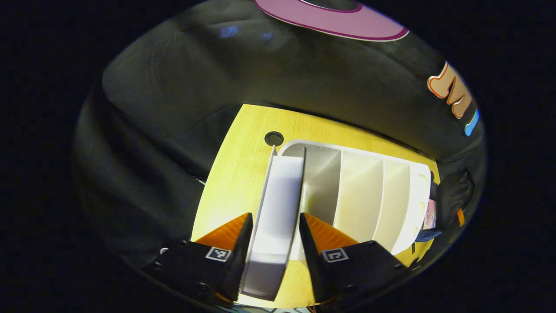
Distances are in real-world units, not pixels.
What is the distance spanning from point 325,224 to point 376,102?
13.50 inches

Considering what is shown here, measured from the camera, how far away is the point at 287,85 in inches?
11.69

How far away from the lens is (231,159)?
338 mm

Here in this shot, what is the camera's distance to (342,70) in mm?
207

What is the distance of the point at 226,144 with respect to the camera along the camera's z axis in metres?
0.35

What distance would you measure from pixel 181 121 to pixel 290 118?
13.12 inches

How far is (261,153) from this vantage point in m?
0.35

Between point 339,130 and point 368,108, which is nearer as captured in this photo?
point 368,108

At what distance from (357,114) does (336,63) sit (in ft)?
0.63

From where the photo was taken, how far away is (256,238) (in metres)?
0.12

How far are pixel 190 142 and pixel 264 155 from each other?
0.931ft

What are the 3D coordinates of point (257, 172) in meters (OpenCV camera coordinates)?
(-0.049, 0.036, 0.330)

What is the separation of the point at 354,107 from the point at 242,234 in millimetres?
392

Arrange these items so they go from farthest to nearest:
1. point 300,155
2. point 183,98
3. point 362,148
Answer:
point 362,148 → point 183,98 → point 300,155

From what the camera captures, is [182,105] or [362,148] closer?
[182,105]

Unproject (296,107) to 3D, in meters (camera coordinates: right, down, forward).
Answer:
(0.054, -0.177, 0.388)

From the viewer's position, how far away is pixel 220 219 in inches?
10.64

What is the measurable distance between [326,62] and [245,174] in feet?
1.11

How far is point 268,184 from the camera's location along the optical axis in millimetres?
148

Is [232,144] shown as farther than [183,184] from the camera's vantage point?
No

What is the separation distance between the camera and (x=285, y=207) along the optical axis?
13.6cm

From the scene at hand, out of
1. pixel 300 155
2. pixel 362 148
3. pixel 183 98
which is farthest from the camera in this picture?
pixel 362 148

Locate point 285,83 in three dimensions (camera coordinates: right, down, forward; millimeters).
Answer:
(17, -210, 290)
